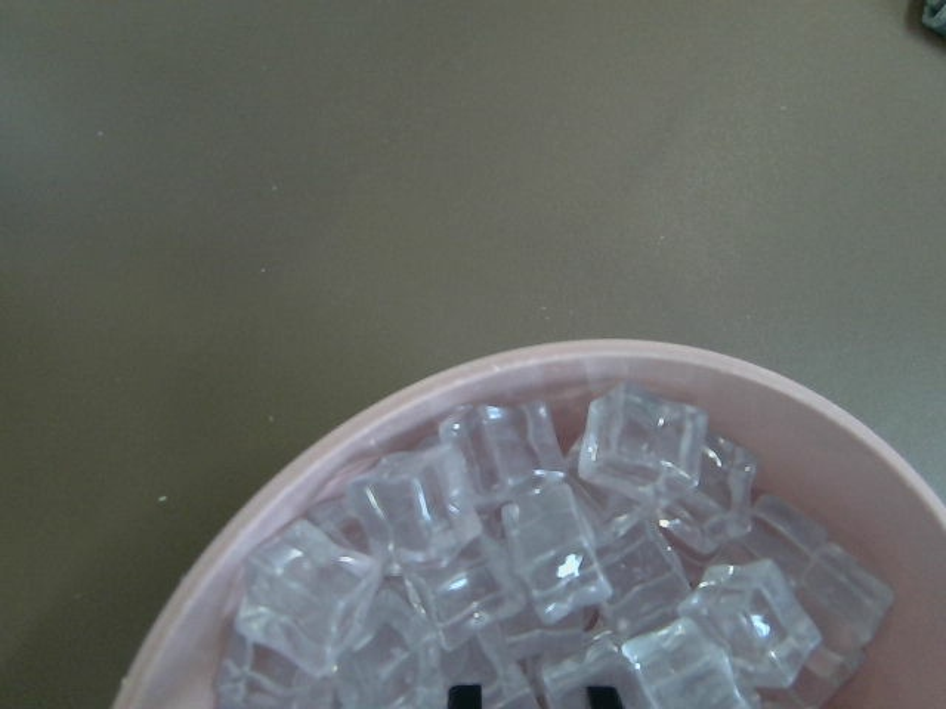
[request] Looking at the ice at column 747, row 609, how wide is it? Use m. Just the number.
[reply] 0.023
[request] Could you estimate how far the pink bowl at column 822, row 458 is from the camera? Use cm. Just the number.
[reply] 16.4
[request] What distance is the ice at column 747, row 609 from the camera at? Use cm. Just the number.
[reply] 17.7
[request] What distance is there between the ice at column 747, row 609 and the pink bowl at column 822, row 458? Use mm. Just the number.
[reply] 45
